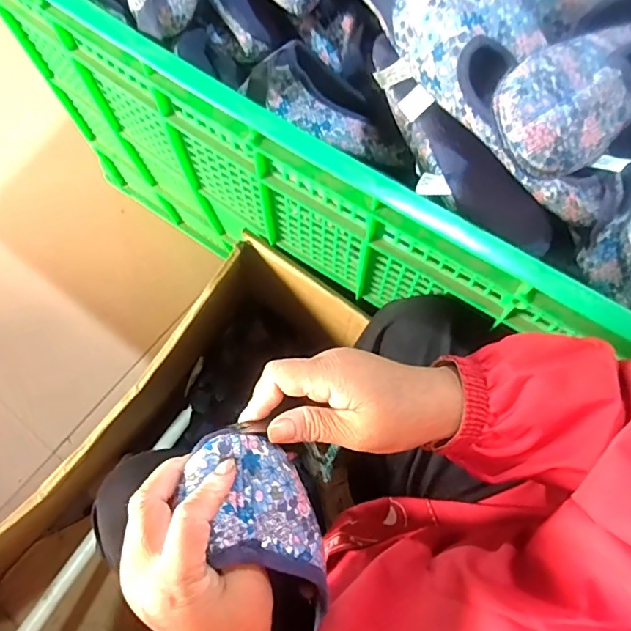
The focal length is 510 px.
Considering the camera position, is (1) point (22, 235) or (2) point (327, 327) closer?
(2) point (327, 327)

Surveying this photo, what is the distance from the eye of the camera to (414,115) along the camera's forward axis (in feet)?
1.679

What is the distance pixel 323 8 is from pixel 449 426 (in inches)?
18.70

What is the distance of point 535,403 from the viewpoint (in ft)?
1.029

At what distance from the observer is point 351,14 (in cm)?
57.0

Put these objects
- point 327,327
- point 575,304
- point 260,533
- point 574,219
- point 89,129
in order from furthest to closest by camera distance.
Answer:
point 89,129 → point 327,327 → point 574,219 → point 575,304 → point 260,533

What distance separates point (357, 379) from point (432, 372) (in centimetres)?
6.1

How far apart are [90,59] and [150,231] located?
488 millimetres

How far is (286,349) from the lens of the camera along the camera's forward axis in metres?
0.884

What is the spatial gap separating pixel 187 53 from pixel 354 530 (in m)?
0.537

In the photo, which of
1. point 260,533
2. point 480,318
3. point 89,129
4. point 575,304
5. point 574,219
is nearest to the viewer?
point 260,533

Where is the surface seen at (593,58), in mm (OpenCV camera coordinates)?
(216, -197, 428)

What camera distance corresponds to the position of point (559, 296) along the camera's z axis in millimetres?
431

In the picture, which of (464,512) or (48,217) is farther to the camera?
(48,217)

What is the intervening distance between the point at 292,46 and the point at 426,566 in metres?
0.503

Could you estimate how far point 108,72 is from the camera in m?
0.631

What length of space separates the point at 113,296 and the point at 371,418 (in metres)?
0.854

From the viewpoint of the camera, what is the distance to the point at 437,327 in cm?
51.8

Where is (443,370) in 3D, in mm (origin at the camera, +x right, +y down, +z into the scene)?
(84, 38, 343)

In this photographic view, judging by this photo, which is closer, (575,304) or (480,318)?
(575,304)

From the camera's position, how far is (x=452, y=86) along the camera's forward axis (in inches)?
18.10

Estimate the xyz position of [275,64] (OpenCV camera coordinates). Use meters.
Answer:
(-0.040, -0.244, 0.534)

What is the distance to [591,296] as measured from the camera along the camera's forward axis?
1.395ft
